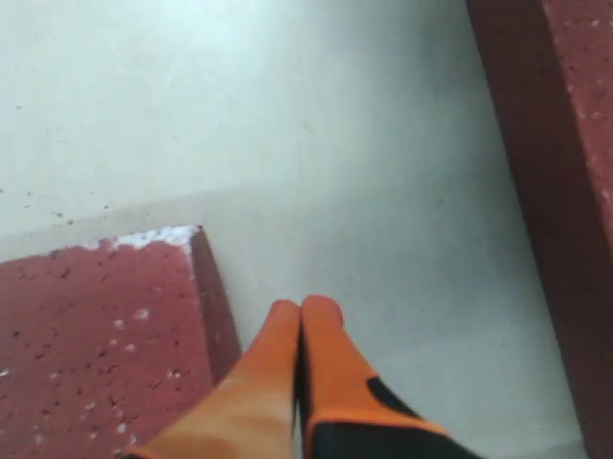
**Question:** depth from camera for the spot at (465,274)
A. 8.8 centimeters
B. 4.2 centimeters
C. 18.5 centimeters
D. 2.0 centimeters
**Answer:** C. 18.5 centimeters

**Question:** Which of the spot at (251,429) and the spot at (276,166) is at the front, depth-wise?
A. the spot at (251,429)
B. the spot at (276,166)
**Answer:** A. the spot at (251,429)

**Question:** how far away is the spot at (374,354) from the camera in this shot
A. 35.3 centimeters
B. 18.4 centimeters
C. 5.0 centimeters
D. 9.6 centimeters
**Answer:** B. 18.4 centimeters

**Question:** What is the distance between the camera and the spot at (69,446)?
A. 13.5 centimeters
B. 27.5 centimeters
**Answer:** A. 13.5 centimeters

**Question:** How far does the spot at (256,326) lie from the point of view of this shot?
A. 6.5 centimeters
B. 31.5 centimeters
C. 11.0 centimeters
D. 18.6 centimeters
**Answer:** D. 18.6 centimeters

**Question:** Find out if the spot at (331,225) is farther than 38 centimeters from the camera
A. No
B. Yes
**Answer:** A. No

